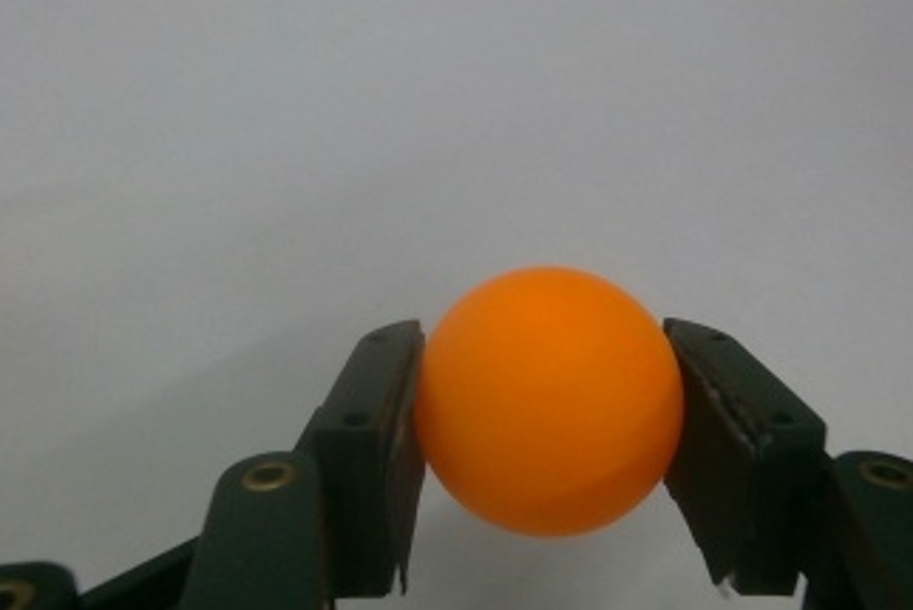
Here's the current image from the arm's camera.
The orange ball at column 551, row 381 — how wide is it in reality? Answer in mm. Close to 36 mm.
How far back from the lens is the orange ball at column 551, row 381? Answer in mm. I'd say 76 mm.
